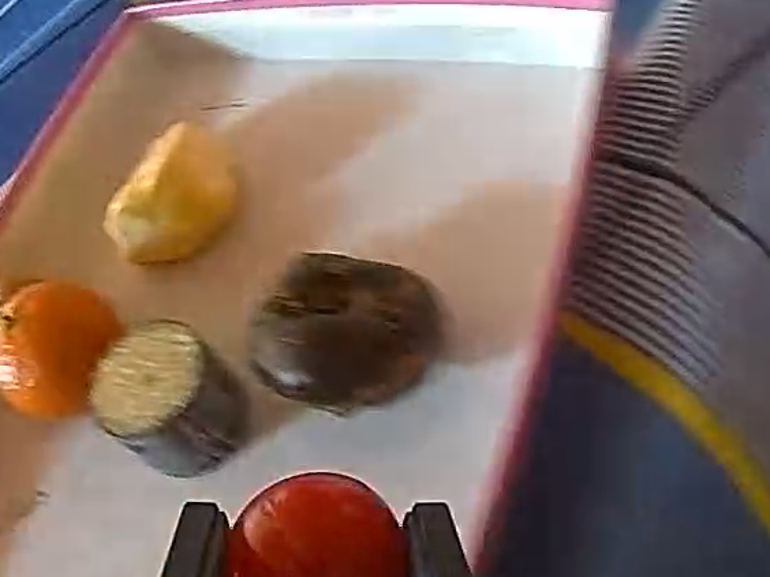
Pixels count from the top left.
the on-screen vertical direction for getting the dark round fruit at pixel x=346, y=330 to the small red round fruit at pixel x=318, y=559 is down
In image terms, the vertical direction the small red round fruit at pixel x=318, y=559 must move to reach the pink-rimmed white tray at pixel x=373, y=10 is up.
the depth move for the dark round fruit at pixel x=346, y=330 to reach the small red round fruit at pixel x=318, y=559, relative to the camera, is closer
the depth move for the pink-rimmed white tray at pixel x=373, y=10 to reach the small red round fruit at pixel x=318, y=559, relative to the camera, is closer
